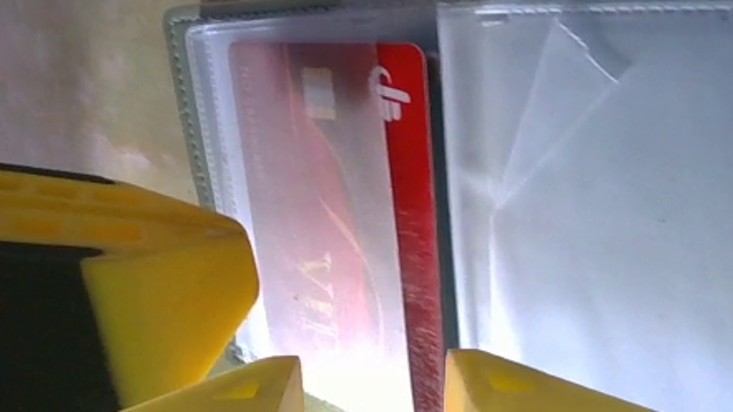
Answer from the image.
pre-approach TCP alignment for the card holder at (x=662, y=128):
42 mm to the right, 33 mm up
depth at the card holder at (x=662, y=128):
94 mm
